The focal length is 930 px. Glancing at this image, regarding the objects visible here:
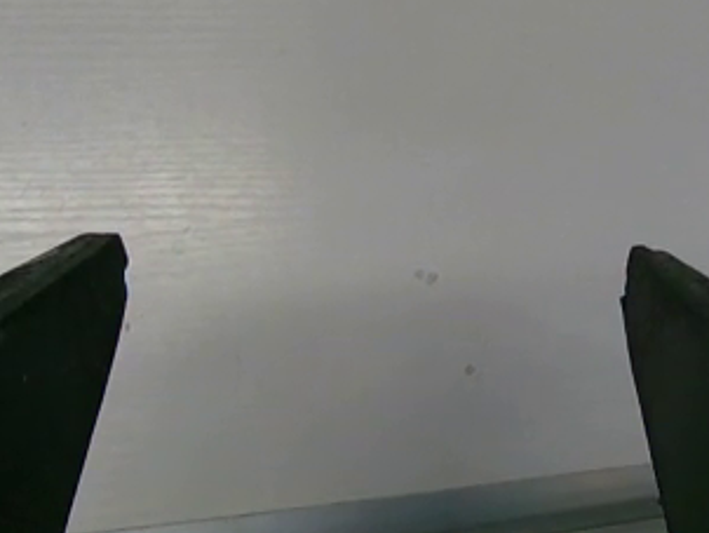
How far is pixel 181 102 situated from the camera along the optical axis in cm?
35.7

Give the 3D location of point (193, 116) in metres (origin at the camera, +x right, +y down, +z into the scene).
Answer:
(-0.062, -0.059, 0.358)

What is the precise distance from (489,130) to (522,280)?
0.204 ft

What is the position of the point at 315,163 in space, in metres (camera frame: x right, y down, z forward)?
(-0.015, -0.041, 0.363)

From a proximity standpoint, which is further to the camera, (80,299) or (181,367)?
(181,367)

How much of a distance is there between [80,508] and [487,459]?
0.154 meters

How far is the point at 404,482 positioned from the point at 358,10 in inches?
7.36

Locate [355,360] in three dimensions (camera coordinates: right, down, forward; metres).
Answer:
(0.001, 0.036, 0.366)

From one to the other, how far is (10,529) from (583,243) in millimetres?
295

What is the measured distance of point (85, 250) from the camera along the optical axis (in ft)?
0.461

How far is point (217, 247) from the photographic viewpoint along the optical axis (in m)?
0.359

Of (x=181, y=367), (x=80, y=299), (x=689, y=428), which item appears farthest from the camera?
(x=181, y=367)

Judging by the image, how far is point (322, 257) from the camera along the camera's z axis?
364mm

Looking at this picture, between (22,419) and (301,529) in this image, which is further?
(301,529)

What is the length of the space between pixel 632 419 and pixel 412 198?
12.7 cm

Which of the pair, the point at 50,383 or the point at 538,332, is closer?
the point at 50,383

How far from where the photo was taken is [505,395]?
1.222 feet

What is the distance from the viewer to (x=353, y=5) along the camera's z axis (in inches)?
14.35

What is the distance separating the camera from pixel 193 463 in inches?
14.16

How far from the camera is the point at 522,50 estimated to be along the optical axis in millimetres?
372

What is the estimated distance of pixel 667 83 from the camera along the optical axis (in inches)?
14.92

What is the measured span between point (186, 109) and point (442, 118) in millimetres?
101

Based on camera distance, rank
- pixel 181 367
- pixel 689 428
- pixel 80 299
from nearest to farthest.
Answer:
pixel 689 428, pixel 80 299, pixel 181 367
